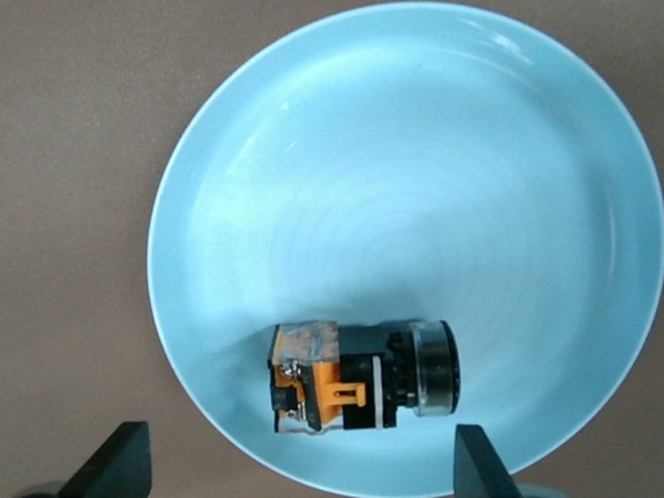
1. what is distance of the spot at pixel (549,446) to the camera
Reply in plain English.
I'd estimate 203mm.
2. Which is farther away in this picture, the blue plate @ (464,131) or the spot at pixel (560,447)? Reply in plain English.
The spot at pixel (560,447), by depth.
3. depth of the spot at pixel (185,358)
Reply in plain English.
The depth is 194mm.
4. Find out if the orange switch @ (364,377) is farther than 100mm from the camera
(Y/N)
Y.
5. the camera and the spot at pixel (497,176) less than 250mm apart? (Y/N)
Y.
6. Is the spot at pixel (173,467) further back in the scene than the spot at pixel (353,111)? (Y/N)
Y.
7. What depth would a depth sensor at the camera report for the spot at pixel (213,22)? Reply in plain English.
About 183mm from the camera.
